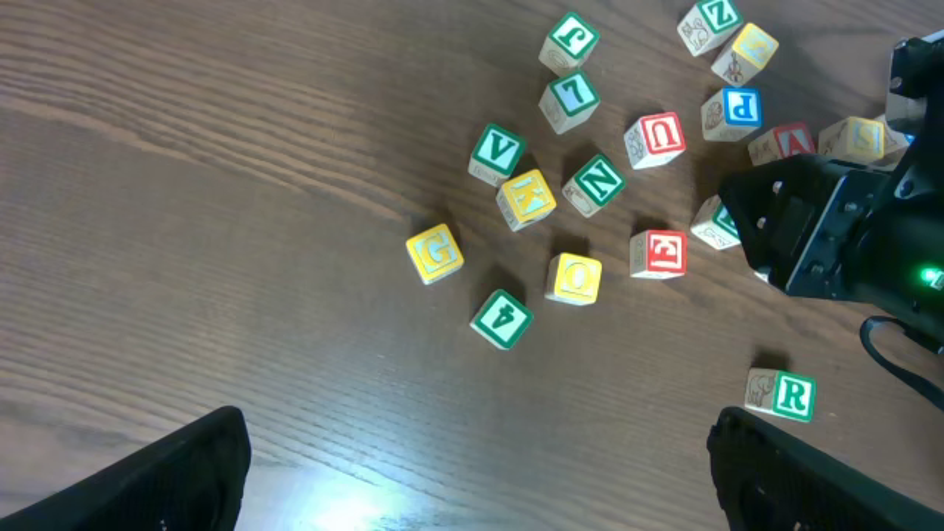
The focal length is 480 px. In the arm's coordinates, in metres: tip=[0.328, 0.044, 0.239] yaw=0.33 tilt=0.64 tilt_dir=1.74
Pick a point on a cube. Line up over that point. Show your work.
Cube: at (503, 319)
Spot straight below the gripper: (432, 374)
Error right in the picture ≈ 0.046 m
Error up in the picture ≈ 0.037 m
Picture right, in the arm's axes = (cos(yaw), sin(yaw)) = (cos(0.33), sin(0.33)) = (0.946, 0.324)
Picture up, in the arm's axes = (-sin(yaw), cos(yaw)) = (-0.324, 0.946)
Move = error right · picture right + error up · picture up = 0.046 · (0.946, 0.324) + 0.037 · (-0.324, 0.946) = (0.032, 0.050) m
Goal = tip + move = (0.328, 0.044) + (0.032, 0.050) = (0.360, 0.094) m
Distance to move = √(0.032² + 0.050²) = 0.059 m
Lined up already (within 0.02 m)? 0.059 ≥ 0.02, so no
